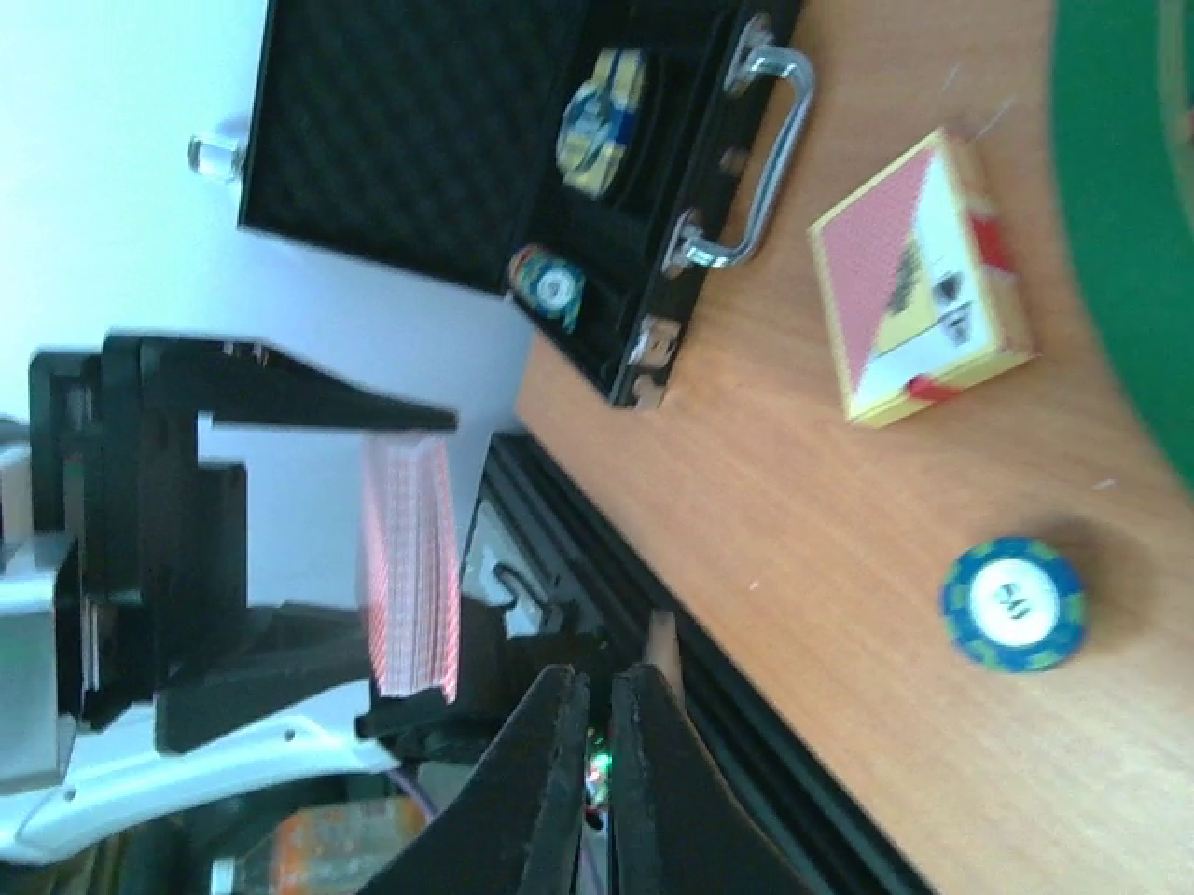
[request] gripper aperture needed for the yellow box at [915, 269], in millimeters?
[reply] My estimate is 68 millimeters.
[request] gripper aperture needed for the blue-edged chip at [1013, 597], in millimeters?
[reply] My estimate is 43 millimeters.
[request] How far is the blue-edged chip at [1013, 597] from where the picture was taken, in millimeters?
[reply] It's roughly 222 millimeters from the lens.
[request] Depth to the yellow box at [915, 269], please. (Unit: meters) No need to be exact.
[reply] Somewhere near 0.27 meters.
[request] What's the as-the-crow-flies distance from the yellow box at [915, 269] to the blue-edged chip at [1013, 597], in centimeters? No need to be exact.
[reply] ~12 centimeters
